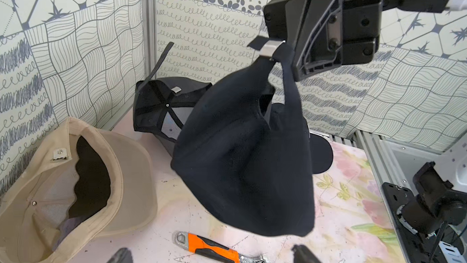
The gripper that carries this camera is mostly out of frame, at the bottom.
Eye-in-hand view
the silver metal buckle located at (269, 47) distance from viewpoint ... 18.2 centimetres
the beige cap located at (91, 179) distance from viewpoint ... 43.9 centimetres
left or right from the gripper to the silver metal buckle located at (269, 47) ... right
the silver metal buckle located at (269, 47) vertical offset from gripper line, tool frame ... 6.3 centimetres up
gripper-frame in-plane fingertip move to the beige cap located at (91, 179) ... 23.6 centimetres left / 18.7 centimetres down
